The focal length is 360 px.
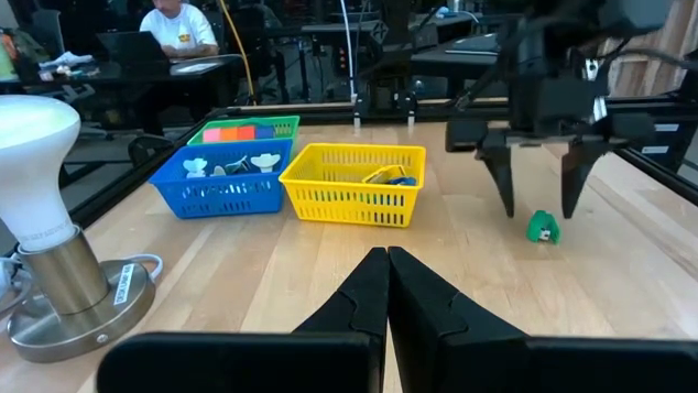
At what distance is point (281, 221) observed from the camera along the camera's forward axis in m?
0.410

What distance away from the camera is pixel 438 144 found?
23.37 inches

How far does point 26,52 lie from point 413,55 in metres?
3.093

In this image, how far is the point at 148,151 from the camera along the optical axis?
607 millimetres

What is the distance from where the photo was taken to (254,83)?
2.861 metres

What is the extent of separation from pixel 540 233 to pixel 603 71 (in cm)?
15.3

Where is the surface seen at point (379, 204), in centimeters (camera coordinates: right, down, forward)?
(3.1, 0.8, 36.6)

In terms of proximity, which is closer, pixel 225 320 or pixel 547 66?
pixel 225 320

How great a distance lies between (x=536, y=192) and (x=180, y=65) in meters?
2.221

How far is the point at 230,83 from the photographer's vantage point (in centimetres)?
220.6

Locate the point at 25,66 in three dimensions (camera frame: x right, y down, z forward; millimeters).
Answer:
(-2164, -870, 2389)

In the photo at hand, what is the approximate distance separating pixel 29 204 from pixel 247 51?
2.810 m

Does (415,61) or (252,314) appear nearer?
(252,314)

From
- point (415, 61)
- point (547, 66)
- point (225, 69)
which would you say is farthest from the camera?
point (225, 69)

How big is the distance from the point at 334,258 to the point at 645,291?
0.861 feet

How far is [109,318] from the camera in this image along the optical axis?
0.267m

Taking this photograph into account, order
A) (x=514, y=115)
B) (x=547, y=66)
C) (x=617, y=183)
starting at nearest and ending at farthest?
(x=547, y=66) < (x=514, y=115) < (x=617, y=183)

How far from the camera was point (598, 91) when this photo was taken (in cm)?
29.6

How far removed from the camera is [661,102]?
0.669 meters

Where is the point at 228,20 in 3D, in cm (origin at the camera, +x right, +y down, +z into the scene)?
(-81.3, -118.9, 240.8)

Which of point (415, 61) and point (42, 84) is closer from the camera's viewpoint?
point (415, 61)

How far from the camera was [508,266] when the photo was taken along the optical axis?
31.9 cm

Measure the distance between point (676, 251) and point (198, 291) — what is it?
43.6 centimetres
